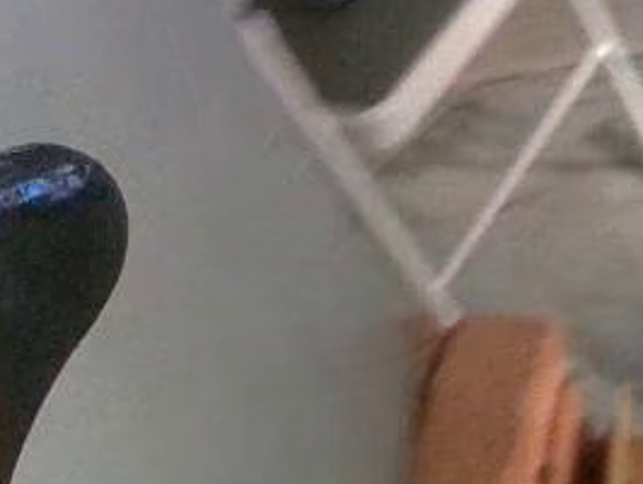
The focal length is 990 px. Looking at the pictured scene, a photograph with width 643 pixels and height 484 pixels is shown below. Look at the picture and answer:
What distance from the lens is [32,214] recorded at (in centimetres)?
8.6

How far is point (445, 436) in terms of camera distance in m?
0.84

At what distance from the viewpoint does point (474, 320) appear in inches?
35.36

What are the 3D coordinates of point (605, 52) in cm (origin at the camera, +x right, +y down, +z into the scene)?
(32.6, -21.9, 111.2)

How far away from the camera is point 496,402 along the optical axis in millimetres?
843

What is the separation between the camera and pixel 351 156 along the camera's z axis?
2.810 ft

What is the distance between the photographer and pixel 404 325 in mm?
838

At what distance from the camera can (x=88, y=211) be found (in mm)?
99

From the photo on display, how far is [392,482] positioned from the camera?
78.2 centimetres

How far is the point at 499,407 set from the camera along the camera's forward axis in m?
0.84
